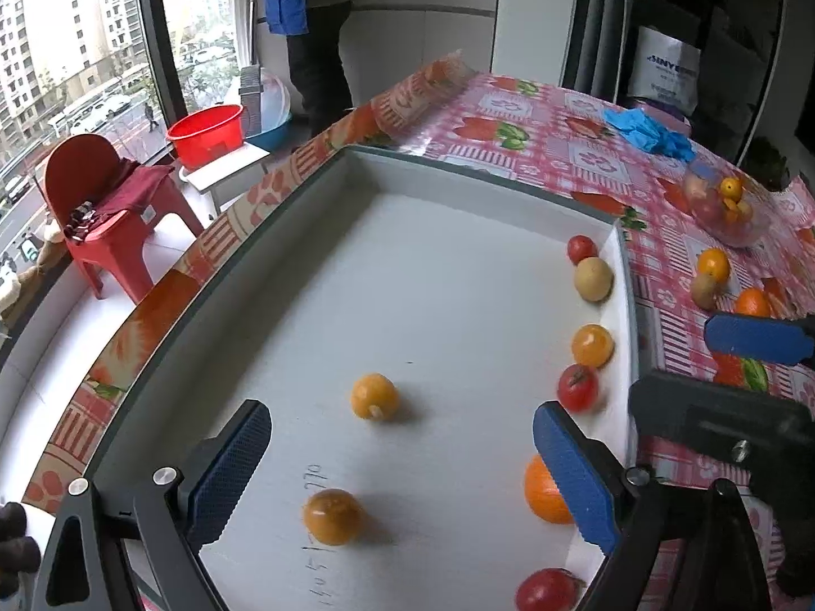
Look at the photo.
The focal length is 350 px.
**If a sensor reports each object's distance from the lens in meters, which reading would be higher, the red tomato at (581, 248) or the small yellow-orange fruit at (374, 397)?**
the red tomato

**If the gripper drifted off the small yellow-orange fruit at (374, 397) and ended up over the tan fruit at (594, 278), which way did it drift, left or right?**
right

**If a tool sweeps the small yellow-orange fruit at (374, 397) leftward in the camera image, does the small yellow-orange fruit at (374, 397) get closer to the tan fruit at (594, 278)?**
no

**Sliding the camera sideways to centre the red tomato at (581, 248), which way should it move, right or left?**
right

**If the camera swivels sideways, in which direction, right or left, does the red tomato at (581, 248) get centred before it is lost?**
right

